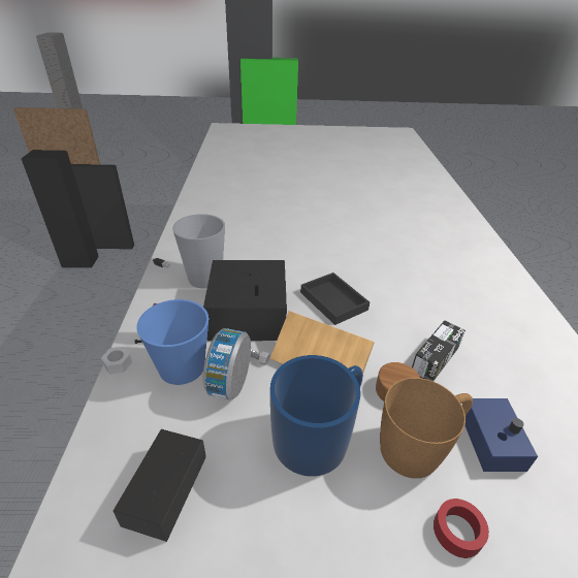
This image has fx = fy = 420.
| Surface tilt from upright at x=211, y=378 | 21° |
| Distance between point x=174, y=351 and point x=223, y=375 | 7 centimetres |
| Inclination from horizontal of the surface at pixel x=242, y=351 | 88° |
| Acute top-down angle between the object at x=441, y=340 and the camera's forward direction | 39° |
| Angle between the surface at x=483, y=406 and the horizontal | 0° |
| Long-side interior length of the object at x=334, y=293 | 9 centimetres |
